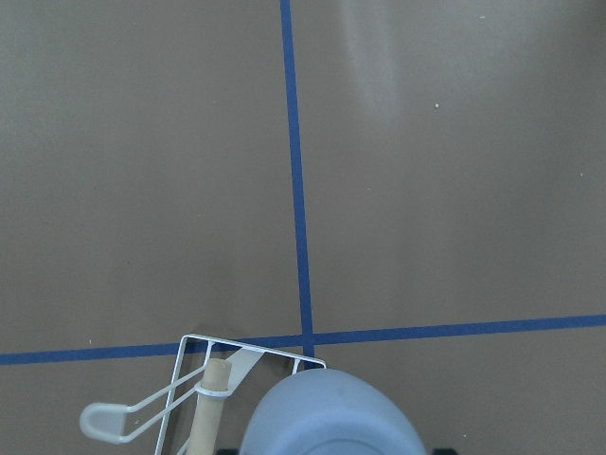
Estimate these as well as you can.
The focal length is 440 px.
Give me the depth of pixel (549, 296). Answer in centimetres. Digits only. 39.7
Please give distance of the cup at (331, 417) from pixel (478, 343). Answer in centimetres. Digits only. 26.5
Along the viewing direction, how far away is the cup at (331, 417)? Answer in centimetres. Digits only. 17.3
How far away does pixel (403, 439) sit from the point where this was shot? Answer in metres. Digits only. 0.183
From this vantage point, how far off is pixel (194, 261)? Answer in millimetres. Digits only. 412
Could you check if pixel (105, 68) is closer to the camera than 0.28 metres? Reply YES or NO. NO.
